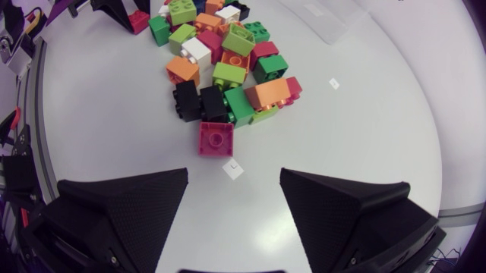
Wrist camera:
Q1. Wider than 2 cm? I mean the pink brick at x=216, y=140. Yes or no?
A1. Yes

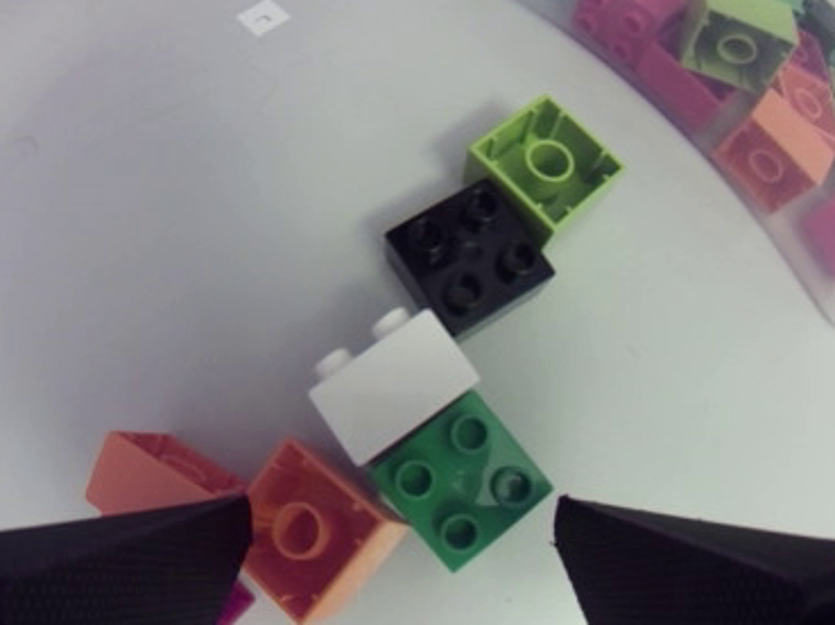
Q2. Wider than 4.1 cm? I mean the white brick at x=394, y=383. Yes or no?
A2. No

